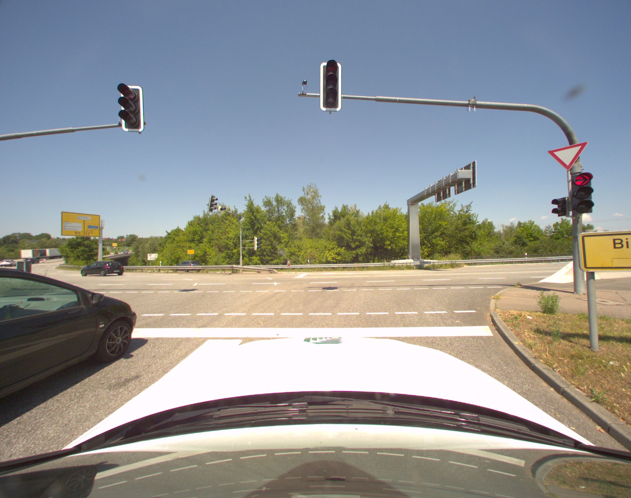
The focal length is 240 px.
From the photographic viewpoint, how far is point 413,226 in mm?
27567

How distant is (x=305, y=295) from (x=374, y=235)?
71.7 ft

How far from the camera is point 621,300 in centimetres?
593

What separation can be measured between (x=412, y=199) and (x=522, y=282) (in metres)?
18.6

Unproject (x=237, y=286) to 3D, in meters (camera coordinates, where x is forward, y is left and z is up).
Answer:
(11.39, 3.99, -1.85)

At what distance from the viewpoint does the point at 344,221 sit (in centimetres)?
3081

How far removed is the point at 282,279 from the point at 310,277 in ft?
6.46

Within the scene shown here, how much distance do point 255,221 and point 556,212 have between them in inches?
1180

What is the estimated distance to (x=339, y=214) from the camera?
33.2m

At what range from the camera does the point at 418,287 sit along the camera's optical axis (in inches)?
370

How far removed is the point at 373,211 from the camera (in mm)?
29416

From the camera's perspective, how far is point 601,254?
10.2ft

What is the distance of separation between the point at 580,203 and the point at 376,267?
19461 millimetres

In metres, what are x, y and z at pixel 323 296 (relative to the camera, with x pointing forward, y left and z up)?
(7.91, -0.11, -1.62)

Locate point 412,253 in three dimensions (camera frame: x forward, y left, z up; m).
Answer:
(27.50, -10.75, -0.65)

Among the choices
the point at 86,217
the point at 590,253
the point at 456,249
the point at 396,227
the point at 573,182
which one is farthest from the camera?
the point at 86,217

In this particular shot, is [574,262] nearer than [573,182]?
Yes

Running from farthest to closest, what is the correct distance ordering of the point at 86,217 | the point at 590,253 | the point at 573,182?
the point at 86,217 > the point at 573,182 > the point at 590,253

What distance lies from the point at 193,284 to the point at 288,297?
7.87 meters

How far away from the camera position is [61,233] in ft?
113

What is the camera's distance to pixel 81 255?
145 feet

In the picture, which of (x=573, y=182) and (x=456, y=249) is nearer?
(x=573, y=182)

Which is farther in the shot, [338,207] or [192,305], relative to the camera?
[338,207]
